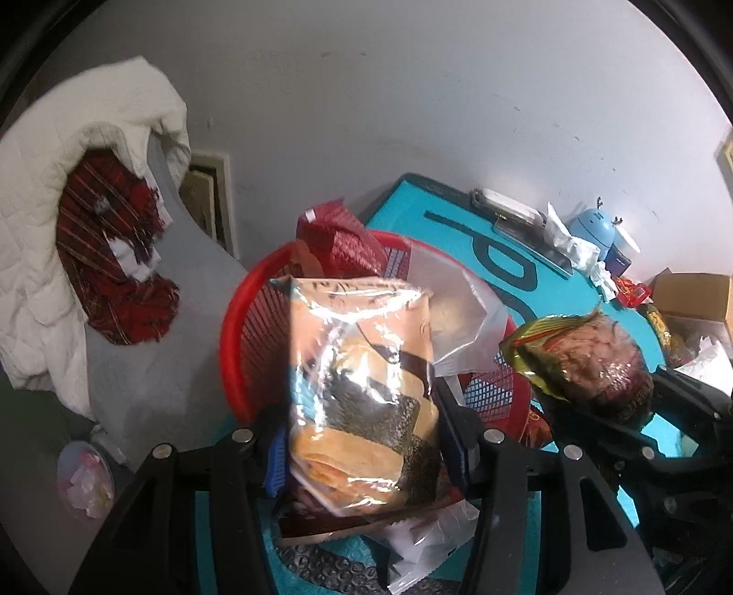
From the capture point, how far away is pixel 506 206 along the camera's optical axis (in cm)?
39.6

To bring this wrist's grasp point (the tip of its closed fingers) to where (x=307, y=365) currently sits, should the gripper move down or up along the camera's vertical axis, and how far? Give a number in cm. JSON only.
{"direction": "up", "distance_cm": 1.7}

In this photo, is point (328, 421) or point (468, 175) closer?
point (328, 421)

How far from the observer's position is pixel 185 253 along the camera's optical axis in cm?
52.8

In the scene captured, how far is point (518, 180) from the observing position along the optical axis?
40.6cm

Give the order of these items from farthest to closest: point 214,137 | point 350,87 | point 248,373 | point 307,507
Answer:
point 214,137 → point 350,87 → point 248,373 → point 307,507

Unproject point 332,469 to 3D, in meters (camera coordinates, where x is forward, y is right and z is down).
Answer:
(0.075, -0.010, 0.048)

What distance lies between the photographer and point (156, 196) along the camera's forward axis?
0.425 meters

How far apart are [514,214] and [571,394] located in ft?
1.299

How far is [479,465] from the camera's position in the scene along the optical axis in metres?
0.067

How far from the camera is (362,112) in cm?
41.7

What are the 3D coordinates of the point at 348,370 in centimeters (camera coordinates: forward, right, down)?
(8.8, -0.5, 1.9)

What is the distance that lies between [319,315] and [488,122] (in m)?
0.465

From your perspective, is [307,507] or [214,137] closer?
[307,507]

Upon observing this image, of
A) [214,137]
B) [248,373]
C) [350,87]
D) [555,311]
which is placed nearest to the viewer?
[248,373]

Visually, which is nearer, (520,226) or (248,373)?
(248,373)

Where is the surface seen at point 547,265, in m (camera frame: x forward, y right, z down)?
(0.349, 0.269, -0.066)

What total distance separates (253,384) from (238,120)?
63.6cm

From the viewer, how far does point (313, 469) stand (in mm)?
73

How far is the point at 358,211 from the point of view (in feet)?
1.883

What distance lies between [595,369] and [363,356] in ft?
0.310

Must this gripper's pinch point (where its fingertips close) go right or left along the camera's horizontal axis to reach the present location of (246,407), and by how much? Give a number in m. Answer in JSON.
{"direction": "left", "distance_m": 0.053}

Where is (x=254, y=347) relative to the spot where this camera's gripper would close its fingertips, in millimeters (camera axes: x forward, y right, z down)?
(4, -56, -16)

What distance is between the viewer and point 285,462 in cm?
7.4

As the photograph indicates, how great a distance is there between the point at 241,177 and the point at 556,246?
0.702 m

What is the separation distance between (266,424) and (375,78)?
520 millimetres

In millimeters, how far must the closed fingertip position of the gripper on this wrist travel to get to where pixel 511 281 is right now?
251
